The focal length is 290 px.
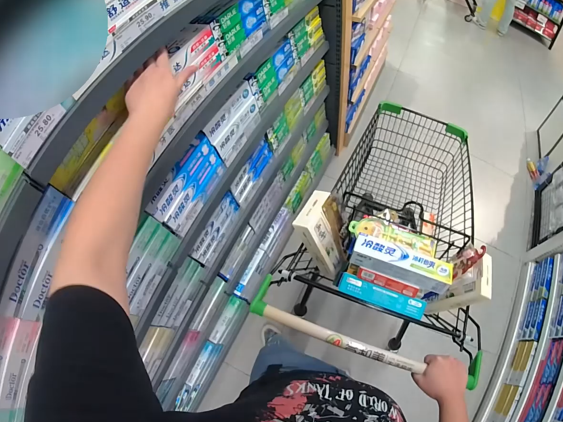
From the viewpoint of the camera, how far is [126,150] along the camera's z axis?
322 mm

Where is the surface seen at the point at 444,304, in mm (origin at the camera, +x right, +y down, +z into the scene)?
(422, 237, 647)

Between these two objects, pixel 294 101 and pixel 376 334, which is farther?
pixel 376 334

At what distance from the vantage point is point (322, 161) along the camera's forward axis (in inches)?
59.60

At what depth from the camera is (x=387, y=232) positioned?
2.201ft

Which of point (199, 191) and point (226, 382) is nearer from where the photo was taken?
point (199, 191)

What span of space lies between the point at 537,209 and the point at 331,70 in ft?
4.825

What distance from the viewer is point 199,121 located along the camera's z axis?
0.616 meters

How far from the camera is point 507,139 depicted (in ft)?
5.539

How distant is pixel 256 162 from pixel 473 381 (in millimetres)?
893

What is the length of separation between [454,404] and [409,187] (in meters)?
0.892

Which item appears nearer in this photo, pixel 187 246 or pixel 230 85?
pixel 230 85

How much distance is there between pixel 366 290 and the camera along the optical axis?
0.626 meters

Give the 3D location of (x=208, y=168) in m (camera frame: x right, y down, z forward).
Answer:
(-0.188, -0.111, 0.734)

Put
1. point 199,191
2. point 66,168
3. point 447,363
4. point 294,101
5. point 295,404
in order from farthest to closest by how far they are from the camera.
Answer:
point 294,101
point 199,191
point 447,363
point 66,168
point 295,404

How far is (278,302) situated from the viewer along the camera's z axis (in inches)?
52.46

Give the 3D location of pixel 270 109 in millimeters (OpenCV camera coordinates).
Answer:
(-34, -319, 879)

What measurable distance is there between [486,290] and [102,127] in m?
0.855

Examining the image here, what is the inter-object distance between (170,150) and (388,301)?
57.1 centimetres

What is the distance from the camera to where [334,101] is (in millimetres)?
1320

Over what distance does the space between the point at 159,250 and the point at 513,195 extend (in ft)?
6.335

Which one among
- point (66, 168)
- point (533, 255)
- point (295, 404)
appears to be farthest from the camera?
point (533, 255)

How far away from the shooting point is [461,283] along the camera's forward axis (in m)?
0.600
